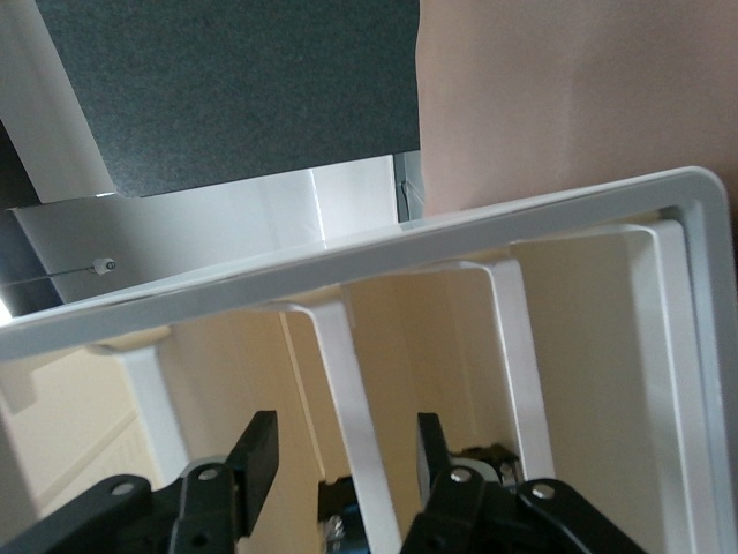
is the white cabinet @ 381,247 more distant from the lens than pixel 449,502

Yes

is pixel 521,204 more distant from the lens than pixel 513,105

No

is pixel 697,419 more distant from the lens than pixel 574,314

No

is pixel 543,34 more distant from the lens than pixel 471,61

No

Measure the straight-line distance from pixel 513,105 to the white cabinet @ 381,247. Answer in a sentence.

The real-world distance between pixel 513,105 and the white cabinet @ 381,247 is approximately 23.9 cm.

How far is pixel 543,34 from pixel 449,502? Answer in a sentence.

Measured in 3D, the distance from pixel 543,34 to pixel 449,502 is 28.2 cm.

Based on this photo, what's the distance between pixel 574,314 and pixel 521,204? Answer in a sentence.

The segment joining pixel 574,314 and pixel 521,204 has a length of 11.5 cm.

